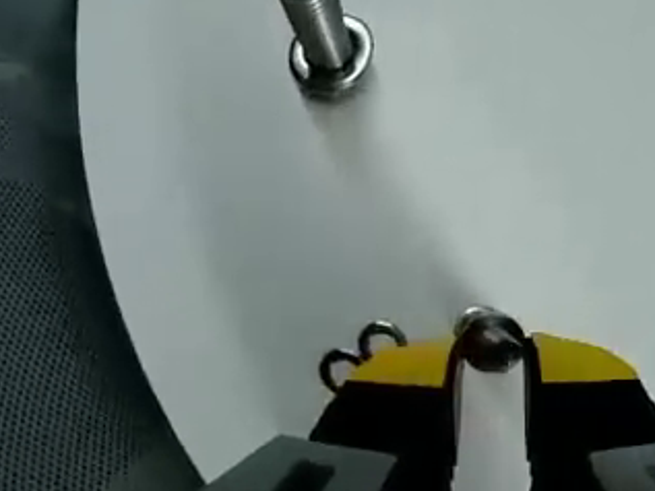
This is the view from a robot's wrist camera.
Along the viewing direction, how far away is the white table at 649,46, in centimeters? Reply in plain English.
Seen from the camera, the white table at 649,46 lies at a depth of 15.3 centimeters.
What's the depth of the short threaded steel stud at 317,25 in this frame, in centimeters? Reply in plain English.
The short threaded steel stud at 317,25 lies at roughly 13.9 centimeters from the camera.
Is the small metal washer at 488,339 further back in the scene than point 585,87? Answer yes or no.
no
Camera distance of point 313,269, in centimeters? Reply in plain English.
Along the camera's viewing axis, point 313,269 is 17.8 centimeters out.
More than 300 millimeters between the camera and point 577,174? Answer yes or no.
no
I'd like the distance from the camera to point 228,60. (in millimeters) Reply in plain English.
Point 228,60 appears at a camera distance of 198 millimeters.
